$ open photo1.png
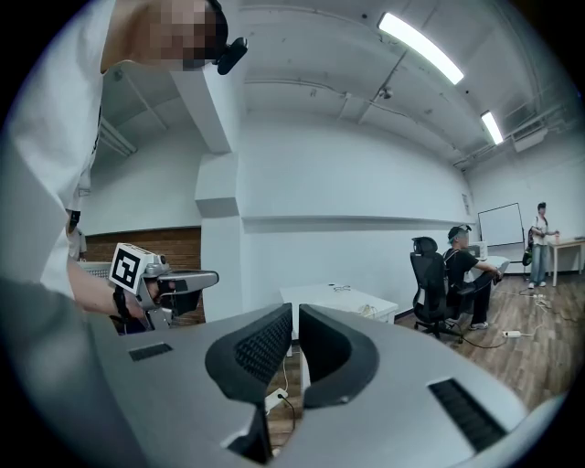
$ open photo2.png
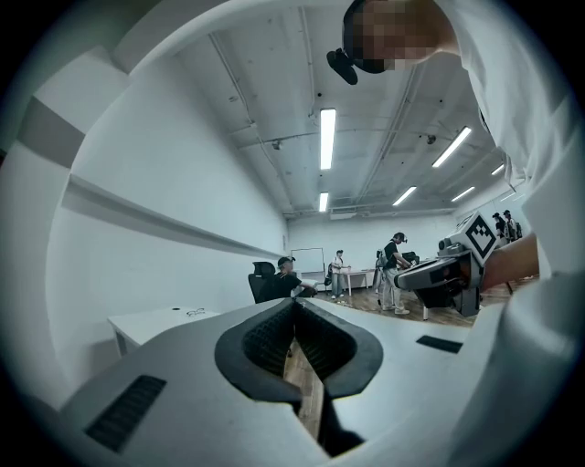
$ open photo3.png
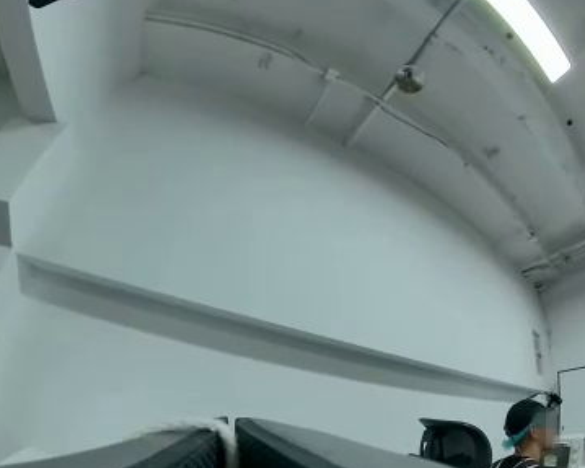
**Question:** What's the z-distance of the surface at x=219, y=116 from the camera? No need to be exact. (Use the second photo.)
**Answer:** Roughly 1.5 meters from the viewpoint.

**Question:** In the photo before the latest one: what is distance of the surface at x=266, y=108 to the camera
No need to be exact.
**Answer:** Approximately 1.7 meters.

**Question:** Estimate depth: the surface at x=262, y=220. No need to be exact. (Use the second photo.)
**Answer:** 3.2 meters or so.

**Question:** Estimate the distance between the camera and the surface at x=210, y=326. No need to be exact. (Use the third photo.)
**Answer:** That's 1.1 meters.

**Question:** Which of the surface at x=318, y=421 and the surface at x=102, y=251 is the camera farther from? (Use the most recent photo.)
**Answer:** That would be the surface at x=318, y=421.

